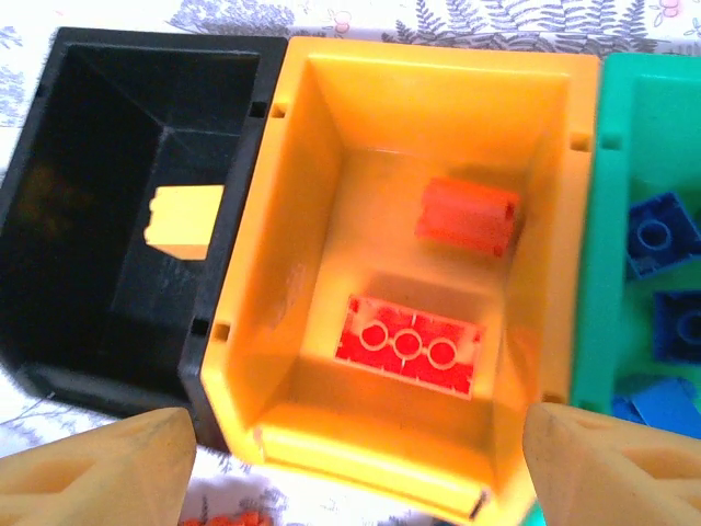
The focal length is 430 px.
Q: The black rectangular plastic bin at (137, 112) sideways from the fingers: how far, in millimeters? Return JSON. Positive means right.
A: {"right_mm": -125}
Q: The smooth-sided blue brick at (663, 235), left of the hand or right of it? Return JSON.
A: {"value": "right"}
Q: How far ahead of the fingertips is the black rectangular plastic bin, measured along the gripper's pointing direction, in millimeters? Return JSON.
A: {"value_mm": 191}
Q: Tool tip moves 200 mm along its heading. Still short of the smooth-sided blue brick at (663, 235) afterwards? Return JSON.
A: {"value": false}
